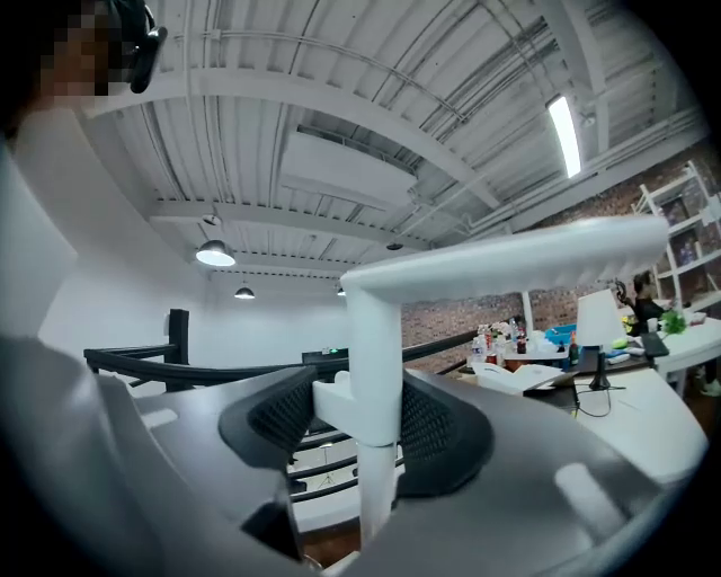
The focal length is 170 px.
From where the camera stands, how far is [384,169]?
1.60 meters

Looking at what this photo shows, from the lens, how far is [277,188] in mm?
2092

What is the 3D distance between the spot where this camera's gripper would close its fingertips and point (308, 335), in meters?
6.02

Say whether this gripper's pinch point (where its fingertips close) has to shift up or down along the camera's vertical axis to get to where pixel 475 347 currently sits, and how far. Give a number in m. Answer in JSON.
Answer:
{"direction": "down", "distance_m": 0.379}

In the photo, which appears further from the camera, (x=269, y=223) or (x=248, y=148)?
(x=269, y=223)

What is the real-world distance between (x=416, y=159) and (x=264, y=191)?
2107 mm

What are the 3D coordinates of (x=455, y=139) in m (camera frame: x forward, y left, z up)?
(1.427, -1.148, 1.674)

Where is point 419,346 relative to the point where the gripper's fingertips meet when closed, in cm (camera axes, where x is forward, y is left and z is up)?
(93.2, -42.5, -35.3)

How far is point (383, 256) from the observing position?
4.82m

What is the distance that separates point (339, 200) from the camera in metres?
2.48

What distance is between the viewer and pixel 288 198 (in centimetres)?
233.0

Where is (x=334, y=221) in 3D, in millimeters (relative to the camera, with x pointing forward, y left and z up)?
(2899, 386, 1124)

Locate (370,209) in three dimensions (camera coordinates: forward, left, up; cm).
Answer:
(273.3, -24.2, 128.3)

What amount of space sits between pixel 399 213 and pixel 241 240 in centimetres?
336.2

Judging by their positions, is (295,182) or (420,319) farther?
(420,319)

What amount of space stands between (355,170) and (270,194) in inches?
54.25

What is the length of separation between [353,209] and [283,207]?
1150mm

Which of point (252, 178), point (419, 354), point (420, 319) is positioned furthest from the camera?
point (420, 319)

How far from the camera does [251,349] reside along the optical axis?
4697mm

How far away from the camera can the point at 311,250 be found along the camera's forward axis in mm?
4141

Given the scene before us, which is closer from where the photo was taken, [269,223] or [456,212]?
[269,223]

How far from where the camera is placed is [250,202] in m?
2.25

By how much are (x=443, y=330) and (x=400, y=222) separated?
260.4 cm

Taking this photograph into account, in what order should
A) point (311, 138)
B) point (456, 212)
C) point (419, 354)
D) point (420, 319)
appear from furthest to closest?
point (420, 319) > point (456, 212) > point (311, 138) > point (419, 354)

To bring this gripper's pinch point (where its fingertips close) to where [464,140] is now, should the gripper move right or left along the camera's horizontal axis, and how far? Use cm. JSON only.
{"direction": "right", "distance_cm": 127.8}

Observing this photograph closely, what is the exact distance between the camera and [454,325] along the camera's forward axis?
3372 millimetres

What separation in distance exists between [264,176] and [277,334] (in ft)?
15.49
